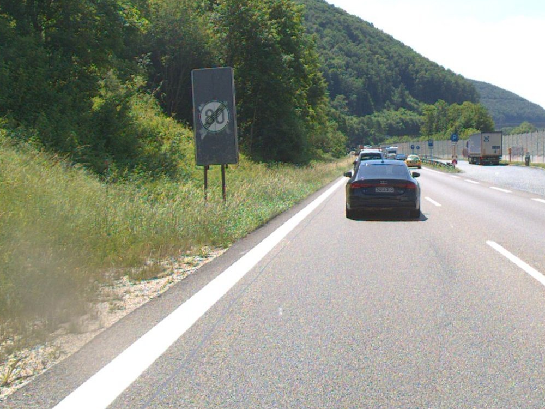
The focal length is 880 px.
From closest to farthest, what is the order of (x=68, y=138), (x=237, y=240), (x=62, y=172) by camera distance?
(x=237, y=240)
(x=62, y=172)
(x=68, y=138)

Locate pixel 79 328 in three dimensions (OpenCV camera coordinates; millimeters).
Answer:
(-1706, 1049, 8202)

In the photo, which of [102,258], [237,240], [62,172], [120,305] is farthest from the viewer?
[62,172]

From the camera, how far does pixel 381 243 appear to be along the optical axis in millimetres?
15282

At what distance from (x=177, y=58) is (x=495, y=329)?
64362 mm

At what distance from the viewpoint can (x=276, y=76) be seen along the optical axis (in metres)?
66.2

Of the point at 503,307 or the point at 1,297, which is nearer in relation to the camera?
the point at 503,307

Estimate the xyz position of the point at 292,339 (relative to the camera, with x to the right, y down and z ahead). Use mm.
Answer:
(174, 1079, 7491)

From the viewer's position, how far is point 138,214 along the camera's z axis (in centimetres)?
1989

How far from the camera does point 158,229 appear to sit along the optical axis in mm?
16703

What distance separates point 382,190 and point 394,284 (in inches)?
415

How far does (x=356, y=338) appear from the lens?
24.3ft

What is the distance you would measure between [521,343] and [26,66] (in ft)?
65.4

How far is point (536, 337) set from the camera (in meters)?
7.53

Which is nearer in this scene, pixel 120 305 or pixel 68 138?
pixel 120 305

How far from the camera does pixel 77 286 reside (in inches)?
413

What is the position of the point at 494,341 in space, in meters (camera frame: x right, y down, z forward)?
(1.84, 1.09, 7.25)

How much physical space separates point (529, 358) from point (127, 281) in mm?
6145

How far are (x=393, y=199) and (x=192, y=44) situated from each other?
159 ft

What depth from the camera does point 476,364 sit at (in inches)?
252

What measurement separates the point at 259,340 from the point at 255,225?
10.8 metres

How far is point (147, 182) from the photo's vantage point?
1063 inches

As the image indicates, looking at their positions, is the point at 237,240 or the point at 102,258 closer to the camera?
the point at 102,258
